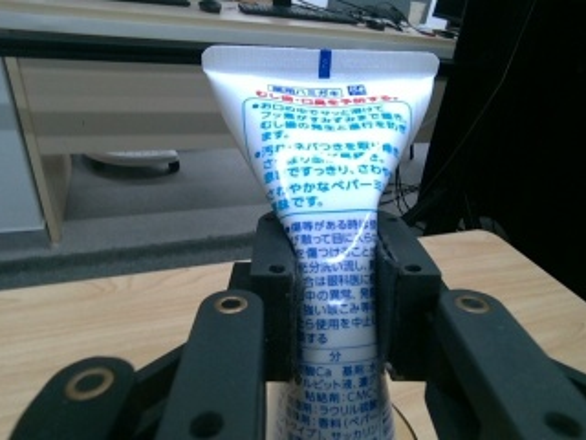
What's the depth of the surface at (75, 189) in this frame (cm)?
It's roughly 171.7cm from the lens.
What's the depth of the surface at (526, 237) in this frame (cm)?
It's roughly 118.0cm from the lens.
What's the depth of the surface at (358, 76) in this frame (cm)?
It's roughly 10.3cm from the lens.
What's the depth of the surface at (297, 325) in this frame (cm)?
It's roughly 8.8cm from the lens.
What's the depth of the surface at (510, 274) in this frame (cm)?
It's roughly 48.8cm from the lens.
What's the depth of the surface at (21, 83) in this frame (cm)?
It's roughly 110.4cm from the lens.
